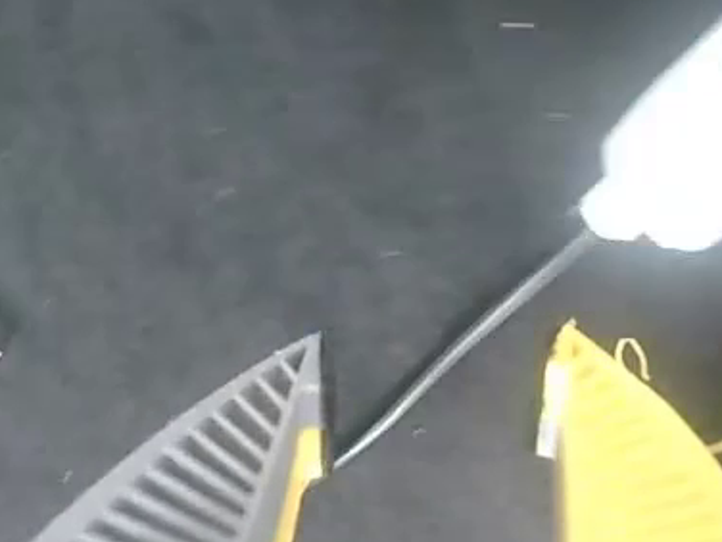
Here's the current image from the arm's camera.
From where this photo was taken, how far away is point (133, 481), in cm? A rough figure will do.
10 cm.
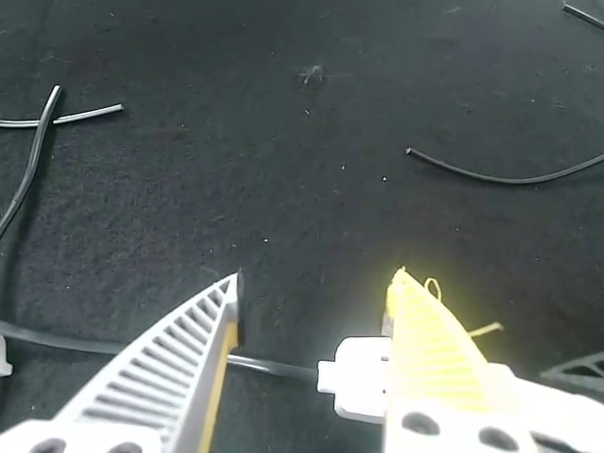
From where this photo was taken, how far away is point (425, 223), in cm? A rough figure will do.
23 cm.
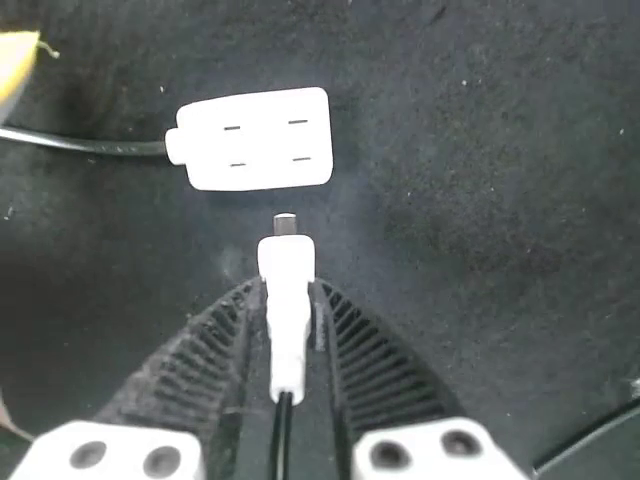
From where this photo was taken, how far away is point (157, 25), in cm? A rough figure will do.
15 cm.
